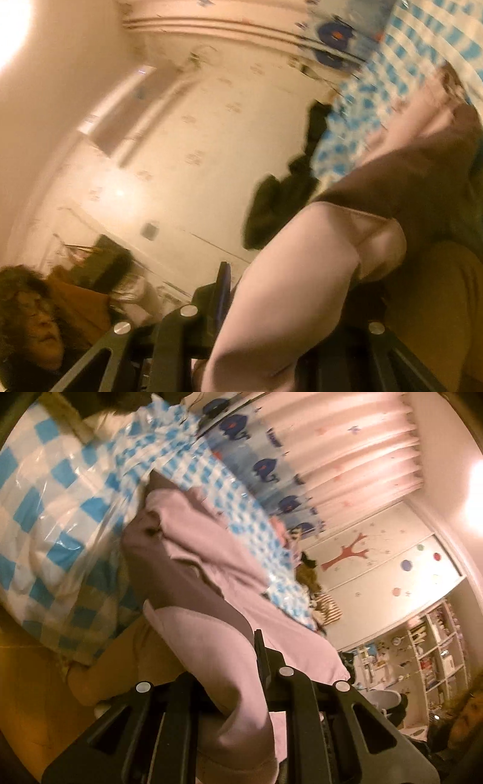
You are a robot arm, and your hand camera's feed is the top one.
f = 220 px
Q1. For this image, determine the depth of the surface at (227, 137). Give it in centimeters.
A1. 148.0 cm

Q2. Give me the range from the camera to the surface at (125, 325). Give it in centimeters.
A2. 6.9 cm

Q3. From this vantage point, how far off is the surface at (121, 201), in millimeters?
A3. 1289 mm

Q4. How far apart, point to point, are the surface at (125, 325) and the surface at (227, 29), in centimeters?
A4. 171.7 cm

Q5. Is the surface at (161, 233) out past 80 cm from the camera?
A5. yes

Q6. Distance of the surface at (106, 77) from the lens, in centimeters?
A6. 152.0 cm

